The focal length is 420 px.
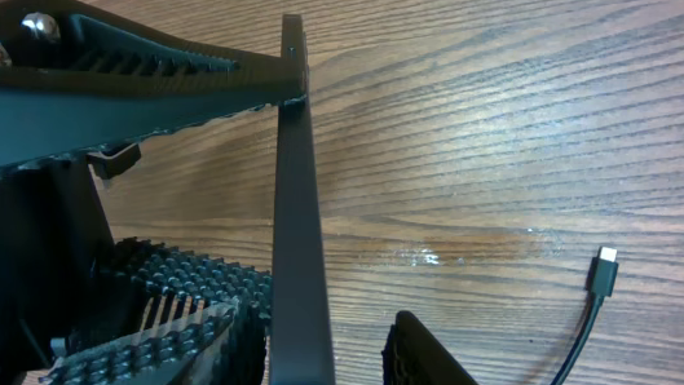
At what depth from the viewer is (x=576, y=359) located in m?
0.238

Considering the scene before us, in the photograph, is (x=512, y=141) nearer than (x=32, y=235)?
No

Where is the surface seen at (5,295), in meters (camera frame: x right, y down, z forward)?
(-0.088, 0.027, 0.108)

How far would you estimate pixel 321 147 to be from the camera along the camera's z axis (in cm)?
30.4

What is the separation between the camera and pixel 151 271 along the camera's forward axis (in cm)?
15.0

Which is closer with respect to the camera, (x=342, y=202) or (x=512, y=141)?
(x=512, y=141)

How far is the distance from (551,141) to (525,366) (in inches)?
5.37

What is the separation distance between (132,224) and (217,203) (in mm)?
89

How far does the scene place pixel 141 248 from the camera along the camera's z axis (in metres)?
0.160

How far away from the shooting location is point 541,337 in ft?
0.833

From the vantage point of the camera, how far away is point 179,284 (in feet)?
0.495

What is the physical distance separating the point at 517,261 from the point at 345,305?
0.381 ft

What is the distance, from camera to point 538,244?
0.839 ft

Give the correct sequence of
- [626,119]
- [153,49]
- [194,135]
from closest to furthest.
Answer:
1. [153,49]
2. [626,119]
3. [194,135]

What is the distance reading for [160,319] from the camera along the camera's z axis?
0.147 metres

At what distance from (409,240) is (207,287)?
160 mm

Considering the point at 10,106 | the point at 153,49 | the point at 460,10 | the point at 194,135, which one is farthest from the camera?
the point at 194,135

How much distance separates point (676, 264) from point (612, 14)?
147 mm

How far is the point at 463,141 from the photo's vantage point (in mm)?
271

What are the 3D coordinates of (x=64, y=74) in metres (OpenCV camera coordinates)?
(-0.052, -0.022, 0.076)

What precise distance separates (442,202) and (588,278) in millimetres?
94

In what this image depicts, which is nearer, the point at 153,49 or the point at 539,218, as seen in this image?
the point at 153,49

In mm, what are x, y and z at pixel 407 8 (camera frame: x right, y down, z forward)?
(45, -127, 285)
